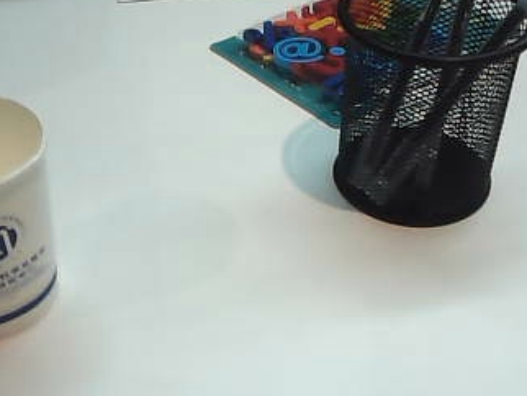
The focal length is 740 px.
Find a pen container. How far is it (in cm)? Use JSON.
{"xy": [424, 103], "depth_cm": 32.6}
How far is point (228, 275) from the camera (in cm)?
34.8
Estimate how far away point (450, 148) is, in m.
0.344
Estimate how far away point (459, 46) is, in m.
0.364
